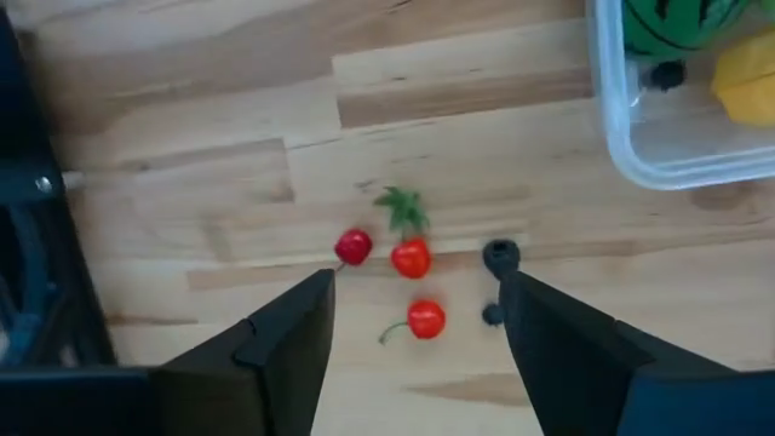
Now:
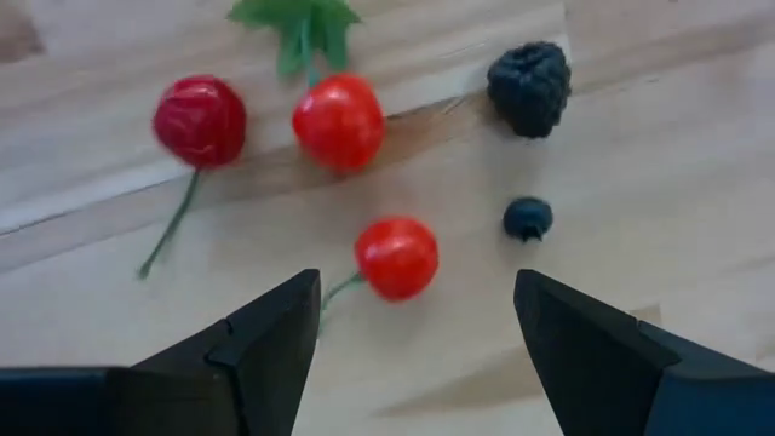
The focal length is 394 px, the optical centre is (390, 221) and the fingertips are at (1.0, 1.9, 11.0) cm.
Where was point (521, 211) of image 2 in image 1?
[490, 312]
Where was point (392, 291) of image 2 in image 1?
[421, 333]
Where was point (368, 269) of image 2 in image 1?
[411, 321]
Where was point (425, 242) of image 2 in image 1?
[440, 316]
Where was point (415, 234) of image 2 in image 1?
[435, 312]
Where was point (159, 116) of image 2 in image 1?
[338, 245]
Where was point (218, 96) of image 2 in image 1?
[363, 241]
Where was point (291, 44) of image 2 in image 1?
[397, 216]
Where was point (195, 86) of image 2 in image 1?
[355, 235]
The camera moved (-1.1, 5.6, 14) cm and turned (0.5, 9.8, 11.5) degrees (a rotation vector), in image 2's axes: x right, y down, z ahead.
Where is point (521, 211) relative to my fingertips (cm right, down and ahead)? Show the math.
Same point in image 1: (490, 312)
Lens distortion: small
Corrected for the turn = (490, 312) rotated by (-0.5, -9.8, -11.5) degrees = (437, 298)
Disparity in y = 298 − 211 = 87 px
Pixels from centre = 298 − 221 = 77 px
Depth = (focal length × move down − pixels from centre × move ahead) ÷ disparity = (394 × 5.6 − 77 × 14) ÷ 87 = (2206.4 − 1078) ÷ 87 = 1128.4 ÷ 87 = 13.0 cm
Right of the camera = (x − centre x) × depth ÷ focal length = (521 − 390) × 13.0 ÷ 394 = 4.3 cm
Down from the camera = (y − centre y) × depth ÷ focal length = (211 − 221) × 13.0 ÷ 394 = -0.3 cm
Offset = (right, down, depth) − fingertips = (4.3, -0.3, 13.0) − (1.0, 1.9, 11.0) = (3.3, -2.2, 2.0) cm
Would closing now pinch that exact spot? no
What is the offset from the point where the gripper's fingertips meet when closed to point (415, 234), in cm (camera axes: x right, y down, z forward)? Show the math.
Same point in image 1: (435, 312)
Lens distortion: small
Corrected for the turn = (435, 312) rotated by (-0.5, -9.8, -11.5) degrees = (385, 311)
Disparity in y = 311 − 234 = 77 px
Pixels from centre = 311 − 221 = 90 px
Depth = (focal length × move down − pixels from centre × move ahead) ÷ disparity = (394 × 5.6 − 90 × 14) ÷ 77 = (2206.4 − 1260) ÷ 77 = 946.4 ÷ 77 = 12.3 cm
Right of the camera = (x − centre x) × depth ÷ focal length = (415 − 390) × 12.3 ÷ 394 = 0.8 cm
Down from the camera = (y − centre y) × depth ÷ focal length = (234 − 221) × 12.3 ÷ 394 = 0.4 cm
Offset = (right, down, depth) − fingertips = (0.8, 0.4, 12.3) − (1.0, 1.9, 11.0) = (-0.2, -1.5, 1.3) cm
Would closing now pinch that exact spot? no
